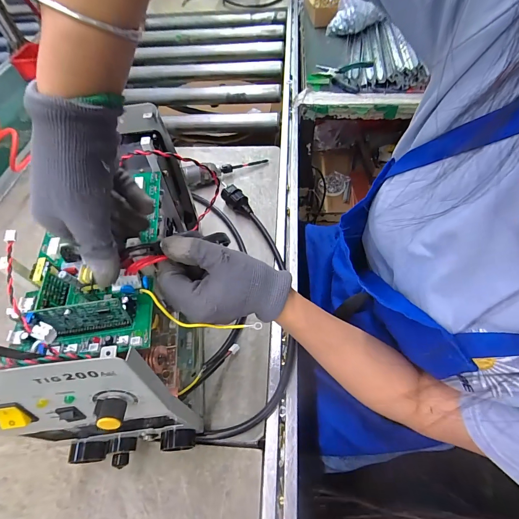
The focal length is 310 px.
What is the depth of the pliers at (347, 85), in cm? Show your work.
Edge pixels: (316, 68), (373, 62)
Physical span parallel to the image plane ≈ 15.0 cm
Span in the image = √((373 - 316)² + (68 - 62)²) = 57 px
Distance from the camera = focal length · physical span / span in the image = 310 · 15.0 / 57 = 81.6 cm
